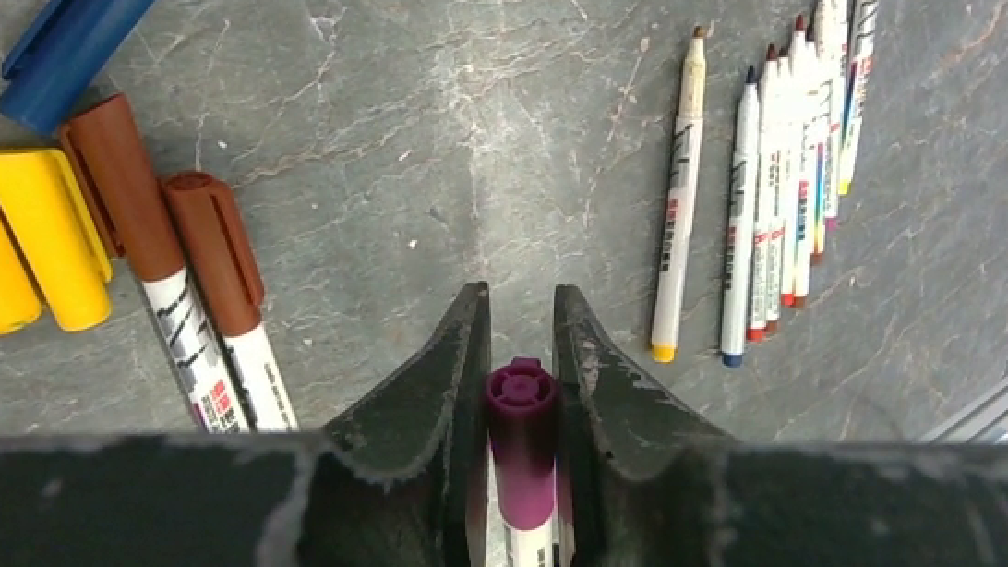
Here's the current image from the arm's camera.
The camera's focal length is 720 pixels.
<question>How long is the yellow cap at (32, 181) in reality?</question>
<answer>1.6 inches.</answer>
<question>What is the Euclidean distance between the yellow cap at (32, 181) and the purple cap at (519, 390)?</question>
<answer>4.3 inches.</answer>
